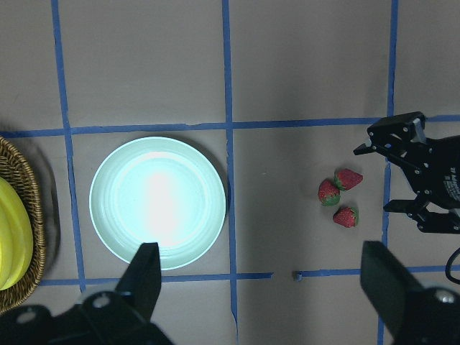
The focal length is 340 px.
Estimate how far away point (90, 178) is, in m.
0.500
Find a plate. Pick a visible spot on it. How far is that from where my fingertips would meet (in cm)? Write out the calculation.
Where the fingertips would meet: pixel (260, 252), depth ≈ 15.9 cm
Plate: pixel (157, 190), depth ≈ 49.9 cm
Forward = object depth - fingertip depth = 49.9 - 15.9 = 34.0 cm
Right of the fingertips ≈ -12.8 cm
Down from the fingertips ≈ -0.9 cm
Total distance = sqrt(forward^2 + right^2 + down^2) = sqrt(34.0^2 + (-12.8)^2 + (-0.9)^2) = 36.3 cm
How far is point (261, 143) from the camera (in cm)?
49.8
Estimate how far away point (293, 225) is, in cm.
51.8
